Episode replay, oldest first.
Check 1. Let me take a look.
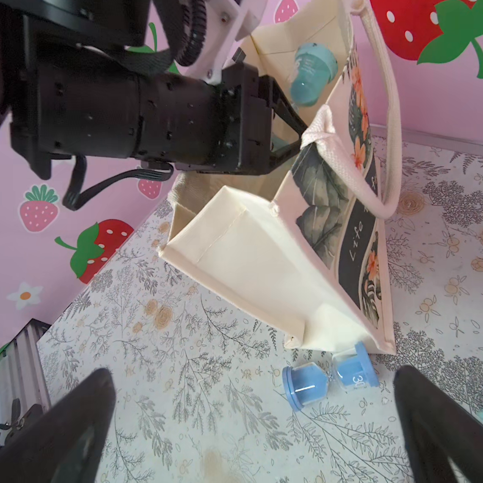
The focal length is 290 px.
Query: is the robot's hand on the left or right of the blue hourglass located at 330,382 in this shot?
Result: left
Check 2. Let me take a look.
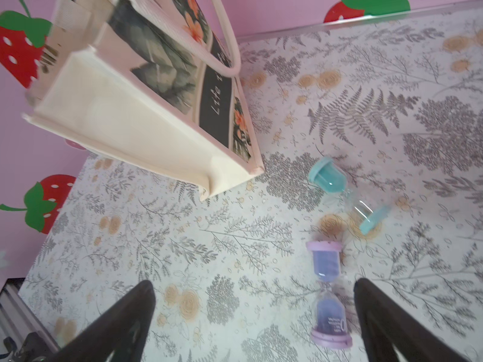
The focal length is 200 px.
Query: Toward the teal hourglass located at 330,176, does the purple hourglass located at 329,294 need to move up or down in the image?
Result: up
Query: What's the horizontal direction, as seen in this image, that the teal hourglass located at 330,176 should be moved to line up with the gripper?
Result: left
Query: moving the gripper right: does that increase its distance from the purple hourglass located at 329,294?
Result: Nope
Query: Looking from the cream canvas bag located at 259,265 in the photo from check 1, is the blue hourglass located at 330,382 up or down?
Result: down
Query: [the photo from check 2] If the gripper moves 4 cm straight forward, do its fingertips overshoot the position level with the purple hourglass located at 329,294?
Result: Nope
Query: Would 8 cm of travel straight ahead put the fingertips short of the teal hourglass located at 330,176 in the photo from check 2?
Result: Yep
